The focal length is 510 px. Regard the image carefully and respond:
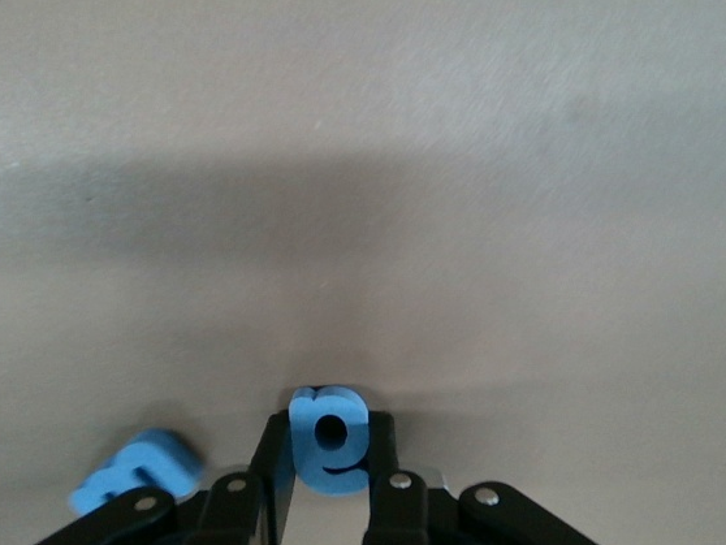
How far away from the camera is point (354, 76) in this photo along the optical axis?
13.5 cm

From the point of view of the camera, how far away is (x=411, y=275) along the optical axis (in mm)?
147

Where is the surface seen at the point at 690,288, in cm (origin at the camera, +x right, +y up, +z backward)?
(9.5, -0.5, -14.5)

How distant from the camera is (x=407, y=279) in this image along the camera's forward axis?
0.15 m

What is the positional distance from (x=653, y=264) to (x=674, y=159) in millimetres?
30

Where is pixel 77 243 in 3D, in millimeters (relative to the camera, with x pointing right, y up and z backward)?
(-84, 8, -147)

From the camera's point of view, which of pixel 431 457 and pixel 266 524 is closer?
pixel 266 524

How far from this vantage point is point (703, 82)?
0.13 m

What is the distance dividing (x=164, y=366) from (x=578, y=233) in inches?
5.09

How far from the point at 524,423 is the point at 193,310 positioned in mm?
107

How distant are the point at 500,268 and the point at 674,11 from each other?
81 mm

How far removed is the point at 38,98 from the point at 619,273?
6.79 inches

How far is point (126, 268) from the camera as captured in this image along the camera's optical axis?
0.15 metres

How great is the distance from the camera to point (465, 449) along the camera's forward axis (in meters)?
0.16

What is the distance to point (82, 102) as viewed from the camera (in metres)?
0.14

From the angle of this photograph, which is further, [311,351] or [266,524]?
[311,351]

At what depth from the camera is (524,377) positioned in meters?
0.15

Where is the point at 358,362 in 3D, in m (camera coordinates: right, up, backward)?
(-0.001, -0.027, -0.153)

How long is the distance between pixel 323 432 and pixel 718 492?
0.416 feet

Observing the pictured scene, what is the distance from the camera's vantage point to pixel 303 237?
0.14 metres
